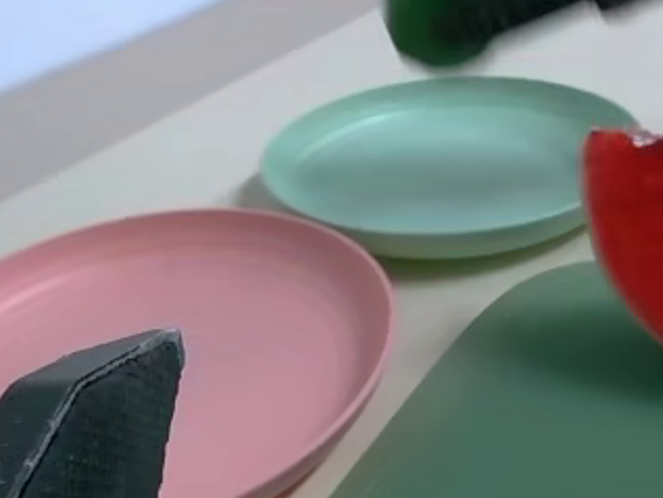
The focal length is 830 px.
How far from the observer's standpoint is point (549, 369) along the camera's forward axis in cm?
28.1

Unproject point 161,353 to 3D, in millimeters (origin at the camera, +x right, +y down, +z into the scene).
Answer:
(-20, 12, 97)

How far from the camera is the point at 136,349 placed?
0.090 m

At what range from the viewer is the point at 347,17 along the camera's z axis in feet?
2.587

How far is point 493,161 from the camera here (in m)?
0.442

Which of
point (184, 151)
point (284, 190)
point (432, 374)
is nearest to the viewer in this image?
point (432, 374)

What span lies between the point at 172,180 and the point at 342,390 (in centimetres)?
24.6

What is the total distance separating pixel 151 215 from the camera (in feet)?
1.311

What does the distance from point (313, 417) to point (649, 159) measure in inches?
5.47

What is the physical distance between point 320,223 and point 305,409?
0.116 m

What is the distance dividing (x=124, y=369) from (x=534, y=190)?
33.7cm

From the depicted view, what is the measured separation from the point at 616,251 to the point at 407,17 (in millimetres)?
150

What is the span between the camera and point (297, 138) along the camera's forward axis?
1.593 ft

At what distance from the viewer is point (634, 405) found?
0.257 m

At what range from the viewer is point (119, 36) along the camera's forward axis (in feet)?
2.658

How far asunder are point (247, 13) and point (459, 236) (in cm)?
58.2

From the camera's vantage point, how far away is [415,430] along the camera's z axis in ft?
0.875

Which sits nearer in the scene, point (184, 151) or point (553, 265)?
point (553, 265)

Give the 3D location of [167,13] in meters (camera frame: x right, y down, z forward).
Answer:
(-0.164, -0.237, 0.853)

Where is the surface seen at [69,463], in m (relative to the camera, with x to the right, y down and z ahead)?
(-0.023, 0.019, 0.072)

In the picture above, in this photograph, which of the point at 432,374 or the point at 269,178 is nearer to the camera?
the point at 432,374

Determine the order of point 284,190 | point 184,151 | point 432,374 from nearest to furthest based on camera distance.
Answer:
1. point 432,374
2. point 284,190
3. point 184,151
